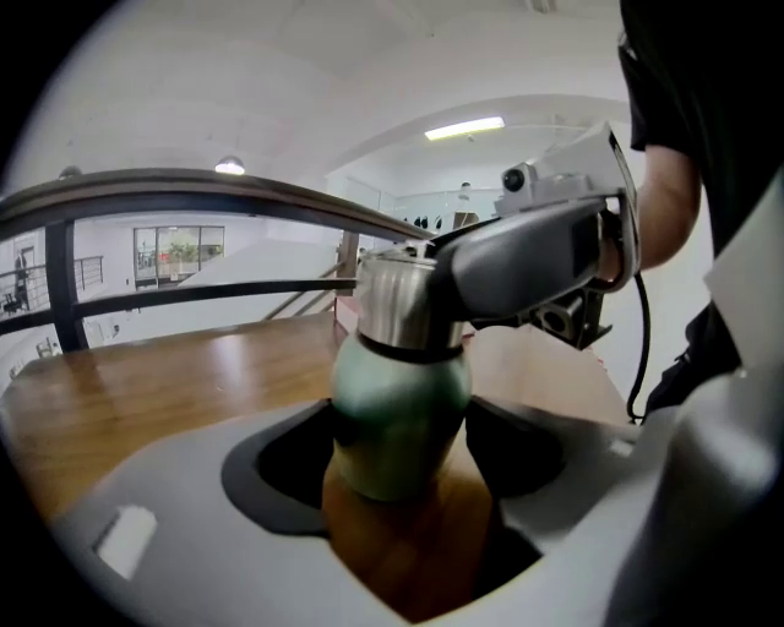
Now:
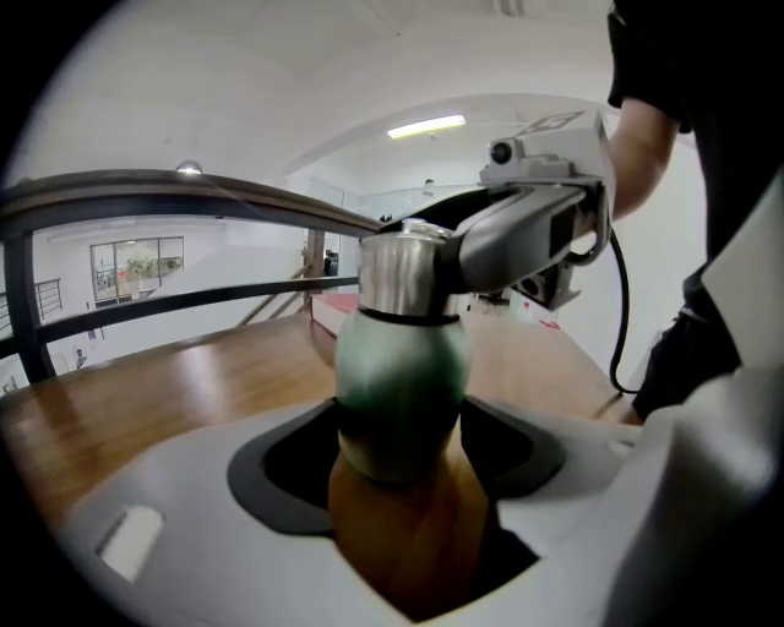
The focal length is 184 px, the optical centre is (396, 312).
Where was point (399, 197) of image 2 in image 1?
[436, 200]
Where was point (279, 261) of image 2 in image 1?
[314, 257]
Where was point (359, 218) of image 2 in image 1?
[391, 221]
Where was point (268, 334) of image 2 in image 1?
[290, 332]
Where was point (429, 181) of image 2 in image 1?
[465, 185]
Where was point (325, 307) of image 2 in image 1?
[347, 311]
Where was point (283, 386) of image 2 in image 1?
[294, 387]
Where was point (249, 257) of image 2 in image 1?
[285, 251]
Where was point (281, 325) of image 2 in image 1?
[304, 323]
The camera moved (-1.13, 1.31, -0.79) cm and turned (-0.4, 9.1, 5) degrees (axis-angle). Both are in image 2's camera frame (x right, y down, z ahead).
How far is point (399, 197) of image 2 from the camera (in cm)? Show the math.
In image 1: (436, 200)
Lens distortion: too large to triangulate
Depth ≈ 331.9 cm
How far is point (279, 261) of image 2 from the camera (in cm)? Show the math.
In image 1: (314, 257)
Lens distortion: too large to triangulate
Depth ≈ 182.3 cm
